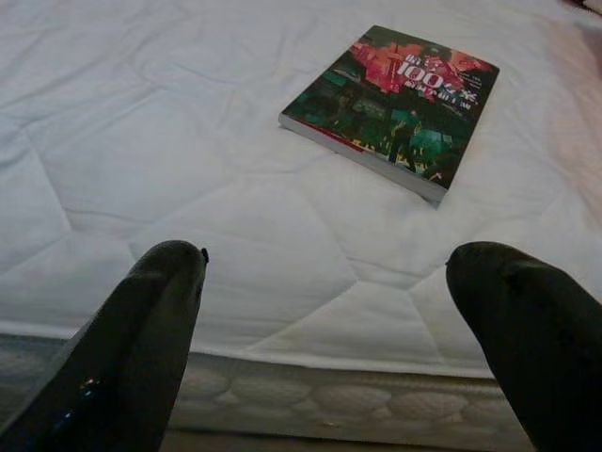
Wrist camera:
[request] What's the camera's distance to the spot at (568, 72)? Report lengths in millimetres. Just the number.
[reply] 434
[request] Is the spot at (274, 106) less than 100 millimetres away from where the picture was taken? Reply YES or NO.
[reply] NO
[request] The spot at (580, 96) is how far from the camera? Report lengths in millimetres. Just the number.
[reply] 405
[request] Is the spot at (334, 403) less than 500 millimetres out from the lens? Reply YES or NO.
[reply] YES
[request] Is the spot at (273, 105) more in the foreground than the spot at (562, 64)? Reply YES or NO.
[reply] YES
